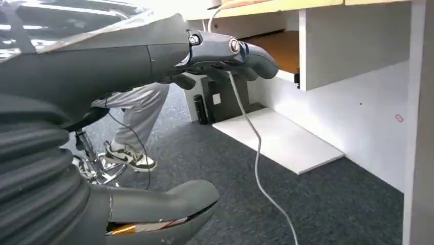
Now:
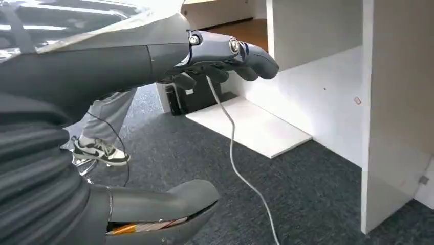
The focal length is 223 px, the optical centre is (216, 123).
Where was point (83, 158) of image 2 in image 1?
[113, 163]
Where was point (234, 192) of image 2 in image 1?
[258, 208]
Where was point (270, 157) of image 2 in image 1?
[298, 173]
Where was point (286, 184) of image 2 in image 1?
[315, 203]
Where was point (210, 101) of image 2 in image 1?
[236, 111]
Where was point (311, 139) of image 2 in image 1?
[343, 156]
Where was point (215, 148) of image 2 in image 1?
[240, 160]
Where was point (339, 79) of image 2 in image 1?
[377, 94]
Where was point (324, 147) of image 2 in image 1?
[358, 166]
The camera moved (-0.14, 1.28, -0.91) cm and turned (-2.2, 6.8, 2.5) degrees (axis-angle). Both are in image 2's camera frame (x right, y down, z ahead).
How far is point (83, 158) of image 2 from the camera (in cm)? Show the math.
Match in image 1: (113, 163)
Lens distortion: small
With the camera's turn undone = (113, 163) rotated by (2.2, -6.8, -2.5) degrees = (82, 162)
Parallax in y = 162 − 158 = 4 px, too small to triangulate
Estimated depth ≈ 109.6 cm
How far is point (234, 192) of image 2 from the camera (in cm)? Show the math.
Match in image 1: (258, 208)
Lens distortion: small
With the camera's turn undone = (258, 208) rotated by (2.2, -6.8, -2.5) degrees = (234, 196)
Parallax in y = 196 − 192 = 4 px, too small to triangulate
Estimated depth ≈ 89.5 cm
